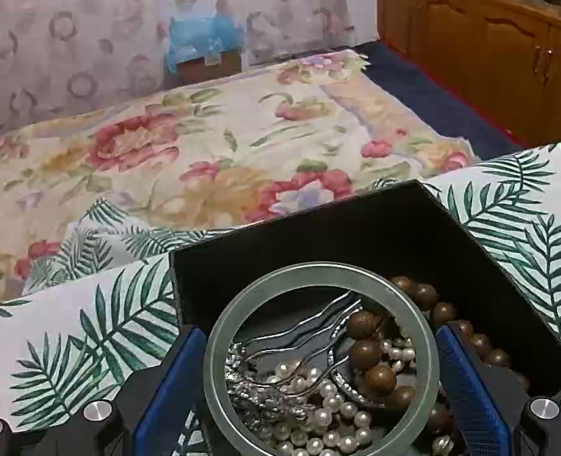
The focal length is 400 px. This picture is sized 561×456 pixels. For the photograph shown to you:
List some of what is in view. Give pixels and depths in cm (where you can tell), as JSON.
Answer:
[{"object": "black open box", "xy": [505, 278], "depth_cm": 14.1}, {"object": "floral bedspread", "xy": [205, 147], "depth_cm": 92.6}, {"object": "pale green jade bangle", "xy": [218, 383]}]

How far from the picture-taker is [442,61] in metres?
1.614

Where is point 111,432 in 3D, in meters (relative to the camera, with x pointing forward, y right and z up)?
(0.072, -0.037, -0.043)

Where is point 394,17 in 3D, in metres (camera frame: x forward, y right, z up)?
(1.824, 0.571, 1.100)

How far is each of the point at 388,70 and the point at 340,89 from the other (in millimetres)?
202

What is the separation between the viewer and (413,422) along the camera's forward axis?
0.099m

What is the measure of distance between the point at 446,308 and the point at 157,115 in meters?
1.076

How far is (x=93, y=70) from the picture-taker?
1683 mm

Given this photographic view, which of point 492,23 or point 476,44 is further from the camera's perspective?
point 476,44

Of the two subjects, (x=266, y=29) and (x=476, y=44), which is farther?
(x=266, y=29)

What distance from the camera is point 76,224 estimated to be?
0.632 metres

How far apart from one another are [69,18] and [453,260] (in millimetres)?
1957

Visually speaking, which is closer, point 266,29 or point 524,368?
point 524,368

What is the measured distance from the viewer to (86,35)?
5.152 ft

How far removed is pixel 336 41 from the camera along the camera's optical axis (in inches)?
76.69

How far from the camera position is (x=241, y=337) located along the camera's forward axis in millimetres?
199

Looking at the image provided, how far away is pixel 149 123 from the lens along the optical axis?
1061 millimetres

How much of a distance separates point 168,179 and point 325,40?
1478mm
